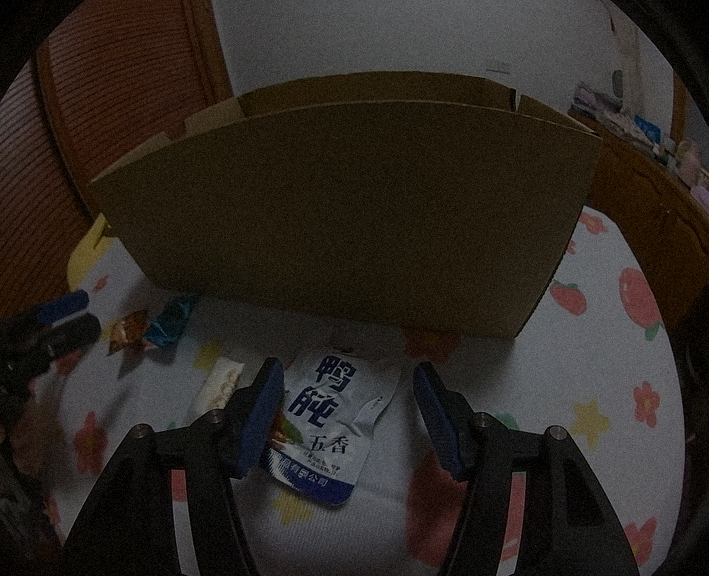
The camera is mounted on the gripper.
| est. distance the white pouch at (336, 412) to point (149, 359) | 0.151 m |
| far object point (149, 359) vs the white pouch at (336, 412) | point (149, 359) |
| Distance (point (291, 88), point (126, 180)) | 0.232 m |
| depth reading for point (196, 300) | 0.194 m |
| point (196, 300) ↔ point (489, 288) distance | 0.203 m |
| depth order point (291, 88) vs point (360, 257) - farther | point (291, 88) |
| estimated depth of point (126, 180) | 0.110 m |
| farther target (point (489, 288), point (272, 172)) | point (489, 288) |
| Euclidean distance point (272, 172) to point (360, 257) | 0.052 m |
